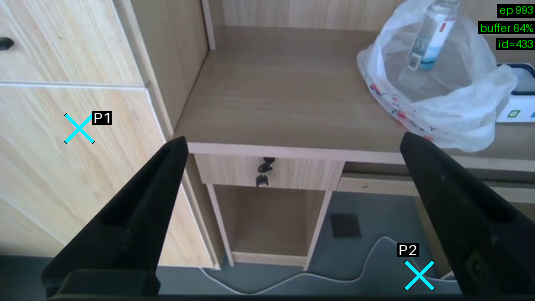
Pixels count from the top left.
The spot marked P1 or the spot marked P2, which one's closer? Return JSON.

{"result": "spot marked P1"}

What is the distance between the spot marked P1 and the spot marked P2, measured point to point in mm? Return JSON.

{"result_mm": 1152}

